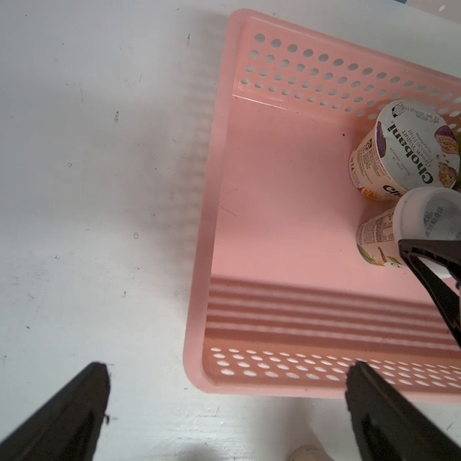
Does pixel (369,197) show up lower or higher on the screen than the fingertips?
higher
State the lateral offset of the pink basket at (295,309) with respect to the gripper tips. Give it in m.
right 0.064 m
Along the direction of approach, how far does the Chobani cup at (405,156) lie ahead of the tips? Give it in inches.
around 7.0 in
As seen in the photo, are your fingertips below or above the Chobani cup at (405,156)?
below
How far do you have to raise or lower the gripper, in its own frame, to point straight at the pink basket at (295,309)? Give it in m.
down 0.092 m
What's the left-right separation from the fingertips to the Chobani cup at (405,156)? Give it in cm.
right 16.4 cm
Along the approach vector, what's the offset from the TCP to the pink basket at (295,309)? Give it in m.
around 0.125 m
